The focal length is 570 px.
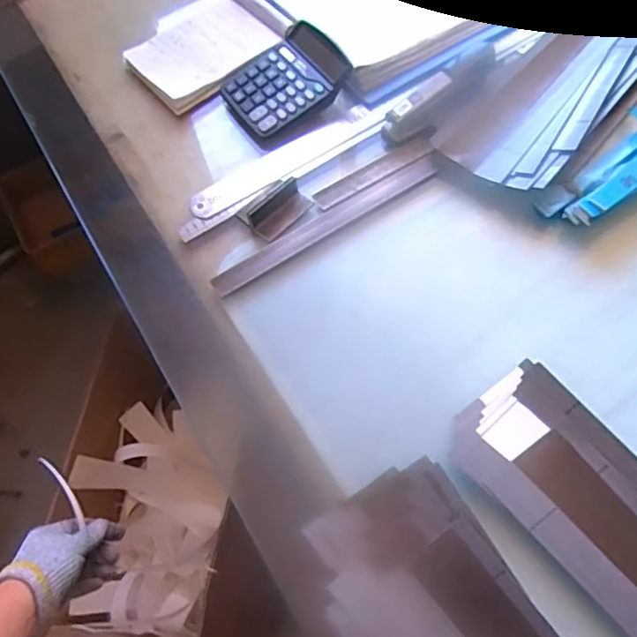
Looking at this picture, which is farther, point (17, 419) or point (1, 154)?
point (1, 154)

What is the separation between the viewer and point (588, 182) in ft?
2.07

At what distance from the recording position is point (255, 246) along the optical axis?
64.3 cm

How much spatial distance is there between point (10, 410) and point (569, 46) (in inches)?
54.84

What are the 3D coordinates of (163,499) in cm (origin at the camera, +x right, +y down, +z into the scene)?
(-27.0, 31.6, 99.4)

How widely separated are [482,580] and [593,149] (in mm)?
493

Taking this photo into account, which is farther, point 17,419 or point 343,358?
point 17,419

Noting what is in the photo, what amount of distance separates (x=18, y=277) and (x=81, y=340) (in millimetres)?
304

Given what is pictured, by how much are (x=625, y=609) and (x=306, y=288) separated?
39.7cm

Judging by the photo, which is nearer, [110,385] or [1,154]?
[110,385]

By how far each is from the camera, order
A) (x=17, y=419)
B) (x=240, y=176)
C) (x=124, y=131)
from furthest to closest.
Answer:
(x=17, y=419), (x=124, y=131), (x=240, y=176)

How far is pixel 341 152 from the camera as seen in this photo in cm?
70.3

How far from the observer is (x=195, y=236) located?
0.66 meters

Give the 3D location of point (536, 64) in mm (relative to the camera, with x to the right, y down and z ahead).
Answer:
(277, -321, 722)

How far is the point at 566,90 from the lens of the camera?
684 mm

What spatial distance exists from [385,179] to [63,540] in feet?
1.66

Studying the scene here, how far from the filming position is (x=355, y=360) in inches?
22.76

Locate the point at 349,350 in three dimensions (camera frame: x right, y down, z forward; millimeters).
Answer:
(32, 33, 583)

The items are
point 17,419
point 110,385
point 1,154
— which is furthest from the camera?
point 1,154

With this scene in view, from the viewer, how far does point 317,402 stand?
1.830ft

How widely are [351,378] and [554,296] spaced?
22.7cm

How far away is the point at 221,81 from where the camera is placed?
0.77 meters

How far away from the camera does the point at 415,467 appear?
1.622 feet
